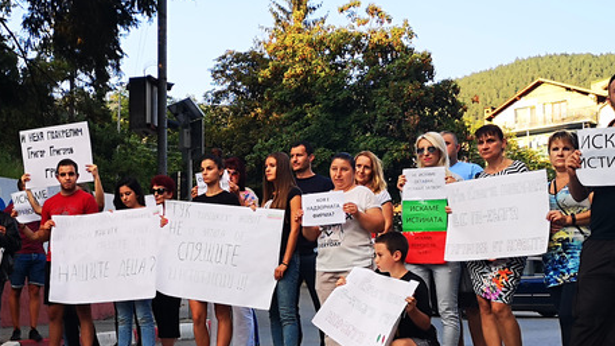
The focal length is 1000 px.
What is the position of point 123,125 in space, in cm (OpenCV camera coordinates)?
(-1260, -325, 6818)

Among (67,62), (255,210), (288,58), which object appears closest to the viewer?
(255,210)

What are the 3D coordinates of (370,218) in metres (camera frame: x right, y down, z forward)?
(0.52, 0.38, 8.44)

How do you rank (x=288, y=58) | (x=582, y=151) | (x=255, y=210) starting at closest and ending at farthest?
(x=582, y=151)
(x=255, y=210)
(x=288, y=58)

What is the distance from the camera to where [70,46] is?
20.8 m

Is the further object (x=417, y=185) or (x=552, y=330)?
(x=552, y=330)

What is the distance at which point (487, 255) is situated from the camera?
26.3 ft

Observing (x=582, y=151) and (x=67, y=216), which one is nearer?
(x=582, y=151)

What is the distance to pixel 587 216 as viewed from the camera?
7907mm

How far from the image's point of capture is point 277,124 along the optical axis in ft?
158

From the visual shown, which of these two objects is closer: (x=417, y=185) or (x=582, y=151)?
(x=582, y=151)

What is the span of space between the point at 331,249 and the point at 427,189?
38.0 inches

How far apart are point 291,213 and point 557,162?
286 centimetres

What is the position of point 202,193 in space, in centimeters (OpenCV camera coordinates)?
(-109, 21, 1041)

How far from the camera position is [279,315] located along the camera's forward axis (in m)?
9.13

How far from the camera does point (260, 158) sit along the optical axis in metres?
46.6

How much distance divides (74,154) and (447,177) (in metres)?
4.38

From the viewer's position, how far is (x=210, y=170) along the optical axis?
9.86 meters

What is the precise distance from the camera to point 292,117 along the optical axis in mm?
47303

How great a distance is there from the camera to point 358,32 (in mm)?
48748

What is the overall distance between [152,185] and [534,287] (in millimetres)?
15622

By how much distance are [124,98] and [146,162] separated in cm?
3111

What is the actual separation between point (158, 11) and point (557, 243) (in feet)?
44.1
